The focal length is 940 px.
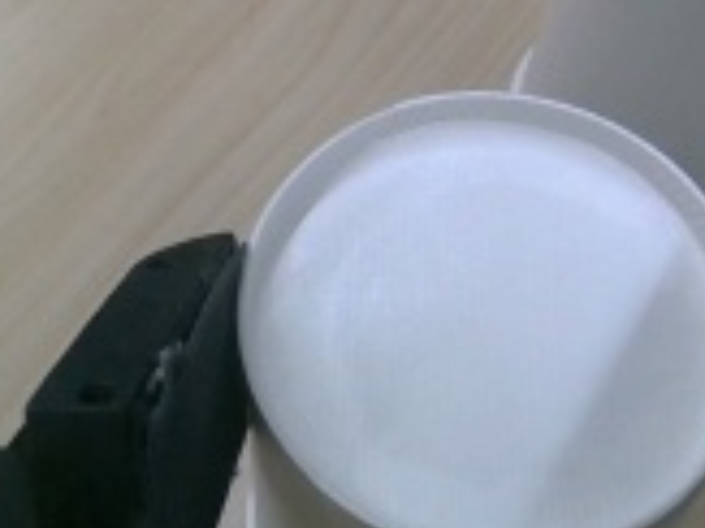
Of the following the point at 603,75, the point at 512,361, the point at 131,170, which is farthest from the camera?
the point at 131,170

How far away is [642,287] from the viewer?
0.093 m

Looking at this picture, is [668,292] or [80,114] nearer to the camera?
[668,292]

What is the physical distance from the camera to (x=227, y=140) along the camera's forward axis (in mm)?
358

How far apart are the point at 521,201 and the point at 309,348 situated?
0.027 m

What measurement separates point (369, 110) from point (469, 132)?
26.3cm

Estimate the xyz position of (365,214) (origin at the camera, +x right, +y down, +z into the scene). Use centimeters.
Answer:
(0.1, -0.5, 9.8)

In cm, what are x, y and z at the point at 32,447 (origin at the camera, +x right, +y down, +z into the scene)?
(-2.3, 1.4, 7.1)

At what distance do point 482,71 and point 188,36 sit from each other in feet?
0.392

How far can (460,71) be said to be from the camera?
0.372 metres

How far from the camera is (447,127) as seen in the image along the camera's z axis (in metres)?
0.104

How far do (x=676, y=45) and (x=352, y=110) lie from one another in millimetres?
209

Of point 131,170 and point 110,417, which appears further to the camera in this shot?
point 131,170

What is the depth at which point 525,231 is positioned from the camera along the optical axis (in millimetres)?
97

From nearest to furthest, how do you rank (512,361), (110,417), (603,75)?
(110,417) → (512,361) → (603,75)

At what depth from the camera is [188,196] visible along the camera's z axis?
347 millimetres

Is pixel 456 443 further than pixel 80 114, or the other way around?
pixel 80 114

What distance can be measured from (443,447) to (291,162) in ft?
0.897

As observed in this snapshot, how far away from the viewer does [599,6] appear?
0.572 feet

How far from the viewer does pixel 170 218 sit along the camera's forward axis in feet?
1.123

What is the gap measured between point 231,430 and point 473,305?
0.088 feet

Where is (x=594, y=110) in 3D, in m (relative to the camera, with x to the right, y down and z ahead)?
(0.049, -0.031, 0.188)

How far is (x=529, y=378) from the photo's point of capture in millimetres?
90
